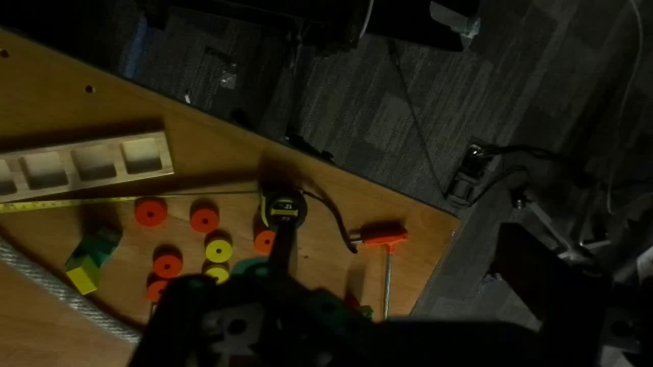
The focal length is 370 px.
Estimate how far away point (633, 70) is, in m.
1.725
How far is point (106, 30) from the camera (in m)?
1.143
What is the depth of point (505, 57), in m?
1.550
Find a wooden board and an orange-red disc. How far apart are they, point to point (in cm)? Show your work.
Wooden board: at (89, 163), depth ≈ 43.7 cm
Orange-red disc: at (150, 209), depth ≈ 46.7 cm
Offset in the image plane ≈ 8.0 cm
Depth offset = 46.7 − 43.7 = 3.0 cm
Total distance = √(offset in the image plane² + depth offset²) = √(8.0² + 3.0²) = 8.5 cm
